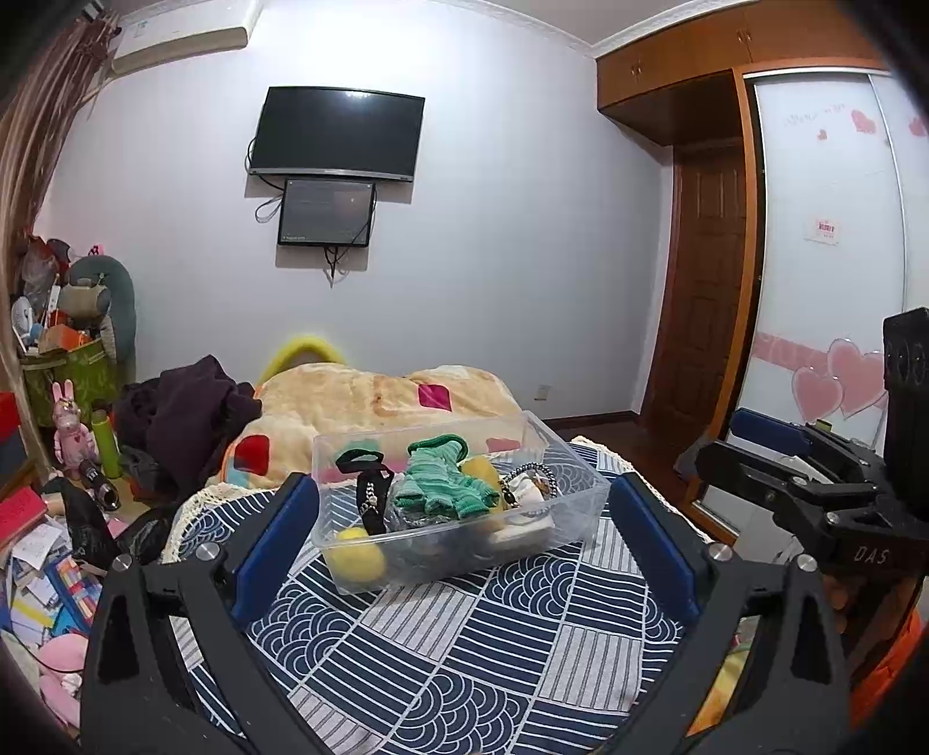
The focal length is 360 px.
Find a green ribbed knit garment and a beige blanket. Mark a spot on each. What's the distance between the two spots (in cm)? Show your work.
Green ribbed knit garment: pixel (434, 486), depth ≈ 26.6 cm
Beige blanket: pixel (308, 402), depth ≈ 77.8 cm
Gap in the image plane ≈ 34.5 cm
Depth gap = 77.8 − 26.6 = 51.2 cm
Total distance = √(gap in the image plane² + depth gap²) = √(34.5² + 51.2²) = 61.7 cm
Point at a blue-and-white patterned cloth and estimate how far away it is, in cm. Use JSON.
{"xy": [537, 654], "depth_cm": 20.6}
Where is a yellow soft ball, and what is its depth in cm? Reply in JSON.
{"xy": [359, 564], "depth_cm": 23.9}
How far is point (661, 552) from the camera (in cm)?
7.5
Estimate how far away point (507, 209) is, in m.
1.676
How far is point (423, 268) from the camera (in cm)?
162.0
